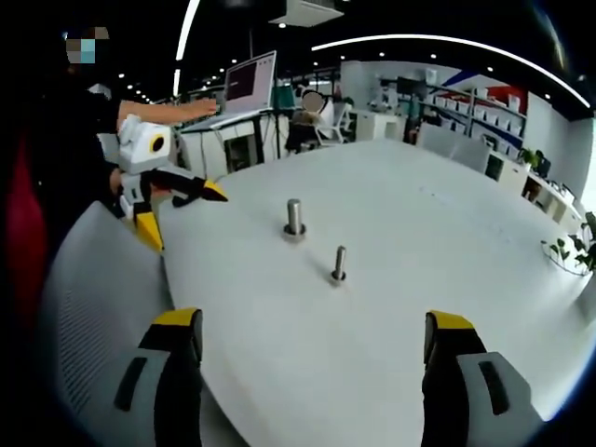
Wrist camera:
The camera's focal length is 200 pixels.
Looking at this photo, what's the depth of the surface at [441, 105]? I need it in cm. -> 277.7
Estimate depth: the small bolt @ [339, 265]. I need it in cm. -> 22.7
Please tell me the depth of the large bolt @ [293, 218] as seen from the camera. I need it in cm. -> 29.3
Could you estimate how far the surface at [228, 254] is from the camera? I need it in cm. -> 29.3
